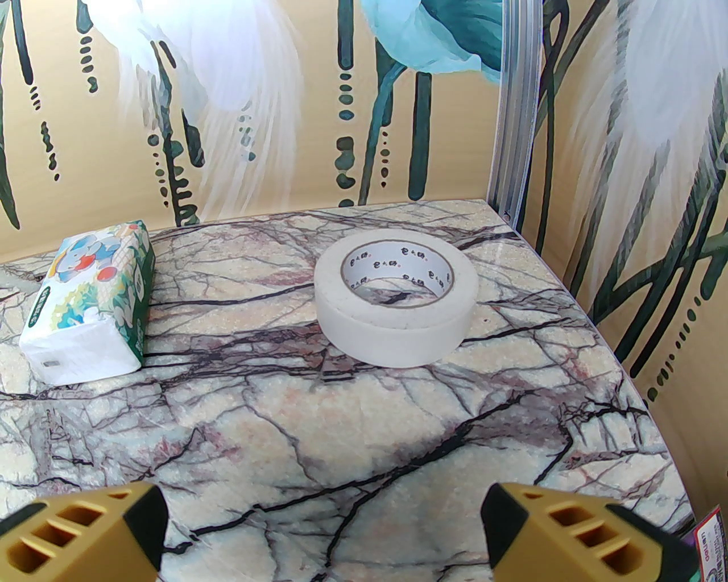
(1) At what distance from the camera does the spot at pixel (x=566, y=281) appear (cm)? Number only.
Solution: 37
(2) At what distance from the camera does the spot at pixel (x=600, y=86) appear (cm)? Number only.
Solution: 25
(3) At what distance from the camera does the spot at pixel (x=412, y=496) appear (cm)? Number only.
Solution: 17
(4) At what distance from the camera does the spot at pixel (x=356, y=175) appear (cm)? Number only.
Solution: 43
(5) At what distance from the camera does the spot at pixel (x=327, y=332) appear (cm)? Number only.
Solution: 26
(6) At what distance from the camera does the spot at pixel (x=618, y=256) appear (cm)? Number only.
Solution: 28
